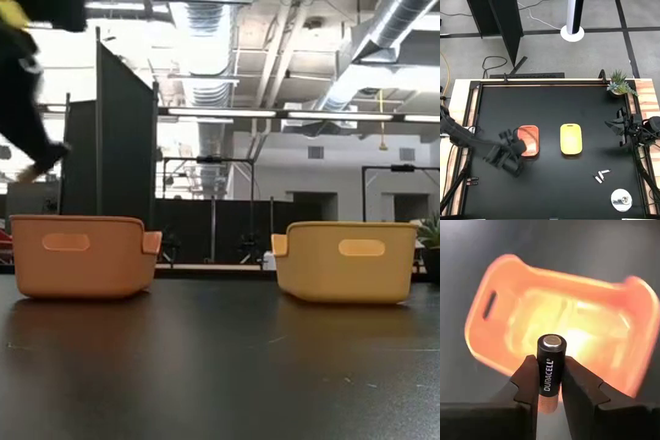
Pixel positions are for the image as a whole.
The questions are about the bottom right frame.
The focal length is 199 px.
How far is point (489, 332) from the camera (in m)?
0.24
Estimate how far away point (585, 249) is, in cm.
23.7
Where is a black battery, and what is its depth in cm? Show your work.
Pixel: (550, 370)
Edges: (549, 397), (552, 334)
Size in pixels = √((552 − 549)² + (397 − 334)²) = 63 px
True size ≈ 3.2 cm
Distance from the camera = focal length × true size ÷ size in pixels = 199 × 3.2 ÷ 63 = 10.1 cm
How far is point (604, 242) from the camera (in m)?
0.23
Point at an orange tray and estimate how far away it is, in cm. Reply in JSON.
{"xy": [578, 324], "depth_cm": 22.5}
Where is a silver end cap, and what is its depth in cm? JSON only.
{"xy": [552, 344], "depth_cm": 9.2}
